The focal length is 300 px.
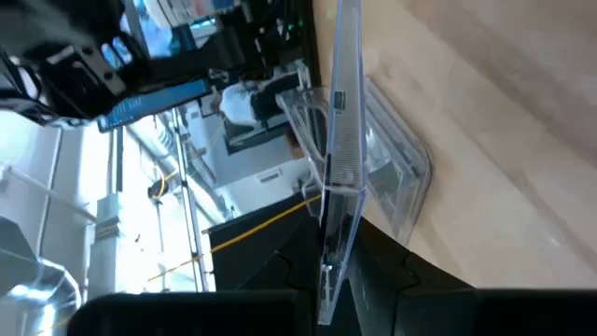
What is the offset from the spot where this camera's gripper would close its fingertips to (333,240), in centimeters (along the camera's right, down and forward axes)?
(-0.2, -0.1, -3.1)

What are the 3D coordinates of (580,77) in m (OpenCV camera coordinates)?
(0.119, -0.040, 0.127)

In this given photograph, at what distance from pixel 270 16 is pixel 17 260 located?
1.980 metres

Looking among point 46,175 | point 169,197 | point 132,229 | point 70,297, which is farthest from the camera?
point 169,197

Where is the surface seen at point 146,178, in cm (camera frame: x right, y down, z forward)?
(-182.7, 8.2, 356.4)

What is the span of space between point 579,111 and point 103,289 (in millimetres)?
2983

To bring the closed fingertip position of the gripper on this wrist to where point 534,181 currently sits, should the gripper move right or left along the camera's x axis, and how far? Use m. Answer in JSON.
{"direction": "right", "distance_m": 0.122}

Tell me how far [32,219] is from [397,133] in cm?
277.0

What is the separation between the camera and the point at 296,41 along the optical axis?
1.679 feet

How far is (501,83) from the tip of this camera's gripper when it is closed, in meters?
0.137

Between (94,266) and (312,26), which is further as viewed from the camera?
(94,266)

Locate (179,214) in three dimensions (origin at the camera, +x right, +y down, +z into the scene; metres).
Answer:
(-1.471, 0.513, 3.650)

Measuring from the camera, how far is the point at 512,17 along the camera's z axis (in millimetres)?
148

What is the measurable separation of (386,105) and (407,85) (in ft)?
0.150

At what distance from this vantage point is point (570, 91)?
0.439ft

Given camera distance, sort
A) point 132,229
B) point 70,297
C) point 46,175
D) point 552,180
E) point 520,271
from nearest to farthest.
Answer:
point 552,180
point 520,271
point 70,297
point 46,175
point 132,229

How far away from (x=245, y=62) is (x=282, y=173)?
12.131 ft

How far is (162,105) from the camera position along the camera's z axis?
3.281ft

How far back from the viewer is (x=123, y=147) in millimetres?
3258

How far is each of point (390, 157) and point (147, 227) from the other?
11.245 ft

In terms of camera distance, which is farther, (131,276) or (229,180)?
(229,180)

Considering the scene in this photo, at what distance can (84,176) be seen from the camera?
2.773 metres

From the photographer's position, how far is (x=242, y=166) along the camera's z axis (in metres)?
4.099

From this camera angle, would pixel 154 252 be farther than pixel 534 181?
Yes

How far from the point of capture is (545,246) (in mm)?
178

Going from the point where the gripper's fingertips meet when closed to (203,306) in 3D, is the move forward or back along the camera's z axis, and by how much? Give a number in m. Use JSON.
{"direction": "back", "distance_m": 0.074}

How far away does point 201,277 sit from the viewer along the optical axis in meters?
3.322
